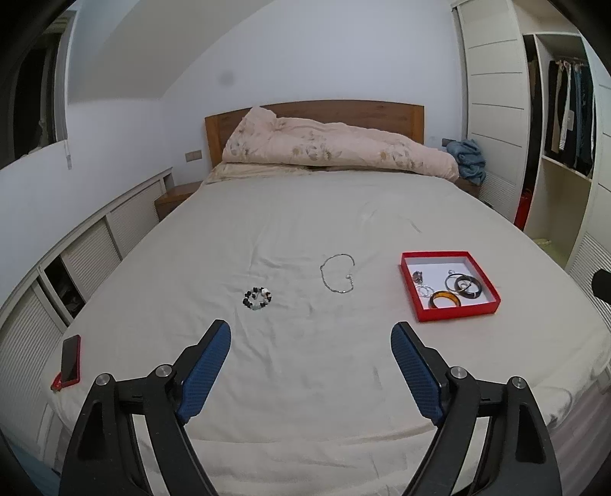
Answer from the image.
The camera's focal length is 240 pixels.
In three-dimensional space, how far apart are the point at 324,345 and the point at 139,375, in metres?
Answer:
Roughly 0.38 m
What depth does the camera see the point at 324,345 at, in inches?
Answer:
Roughly 16 in
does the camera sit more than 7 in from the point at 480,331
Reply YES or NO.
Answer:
YES
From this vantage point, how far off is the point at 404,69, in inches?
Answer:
Roughly 54 in
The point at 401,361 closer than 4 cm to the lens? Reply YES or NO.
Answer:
NO
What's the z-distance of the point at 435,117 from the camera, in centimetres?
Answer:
Roughly 160 cm
